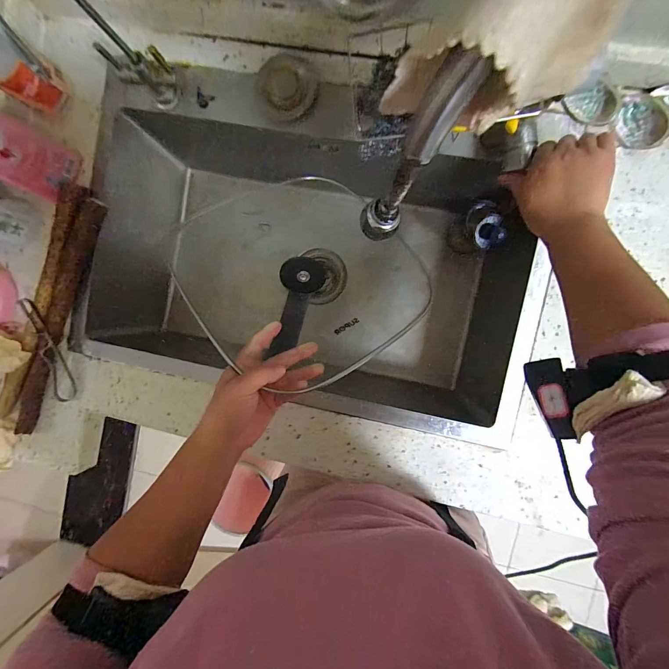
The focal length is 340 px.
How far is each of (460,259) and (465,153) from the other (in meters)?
0.21

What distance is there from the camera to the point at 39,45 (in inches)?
20.05

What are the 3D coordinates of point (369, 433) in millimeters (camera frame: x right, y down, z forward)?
(51, 141, 491)

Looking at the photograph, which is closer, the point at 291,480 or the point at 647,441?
the point at 647,441

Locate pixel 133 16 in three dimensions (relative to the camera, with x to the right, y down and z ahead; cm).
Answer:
(-28.1, -44.4, 48.0)

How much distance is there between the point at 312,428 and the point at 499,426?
0.26m

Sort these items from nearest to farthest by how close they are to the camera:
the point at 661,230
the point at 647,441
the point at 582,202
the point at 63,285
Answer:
1. the point at 647,441
2. the point at 582,202
3. the point at 661,230
4. the point at 63,285

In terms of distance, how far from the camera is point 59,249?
20.24 inches

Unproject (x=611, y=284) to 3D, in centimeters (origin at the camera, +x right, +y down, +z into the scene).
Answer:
(24.1, -4.3, 29.8)

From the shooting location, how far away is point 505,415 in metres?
0.47

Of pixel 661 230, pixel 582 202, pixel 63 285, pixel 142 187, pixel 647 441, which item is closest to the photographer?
pixel 647 441

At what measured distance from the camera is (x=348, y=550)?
0.26 meters

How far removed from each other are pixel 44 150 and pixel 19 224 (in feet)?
0.39

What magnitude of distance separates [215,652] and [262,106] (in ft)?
1.92

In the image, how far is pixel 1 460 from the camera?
553 millimetres

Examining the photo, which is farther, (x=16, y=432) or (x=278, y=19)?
(x=16, y=432)

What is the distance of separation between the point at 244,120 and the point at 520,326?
48.9 centimetres

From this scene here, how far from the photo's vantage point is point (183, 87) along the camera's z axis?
19.02 inches

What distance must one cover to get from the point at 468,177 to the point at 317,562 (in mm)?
593

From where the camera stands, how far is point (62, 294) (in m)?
0.52

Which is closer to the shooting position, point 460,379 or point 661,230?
point 661,230

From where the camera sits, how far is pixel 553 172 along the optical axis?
353 mm

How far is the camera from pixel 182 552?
1.048ft
